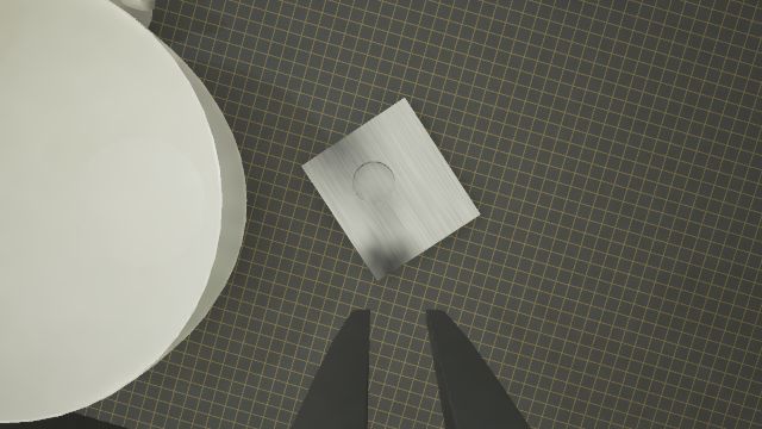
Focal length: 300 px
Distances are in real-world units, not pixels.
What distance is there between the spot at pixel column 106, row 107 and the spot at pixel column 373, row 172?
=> 236 millimetres.
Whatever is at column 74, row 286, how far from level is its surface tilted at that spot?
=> 38 degrees.
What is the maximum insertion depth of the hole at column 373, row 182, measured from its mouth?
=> 8 millimetres.
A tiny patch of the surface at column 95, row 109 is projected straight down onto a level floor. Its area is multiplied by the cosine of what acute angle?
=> 35 degrees.
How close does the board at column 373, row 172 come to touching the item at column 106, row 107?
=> 49 millimetres.
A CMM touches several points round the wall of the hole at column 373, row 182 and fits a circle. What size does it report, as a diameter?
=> 36 millimetres.
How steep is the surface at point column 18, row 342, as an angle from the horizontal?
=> 62 degrees.
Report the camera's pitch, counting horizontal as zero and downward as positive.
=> 89 degrees.
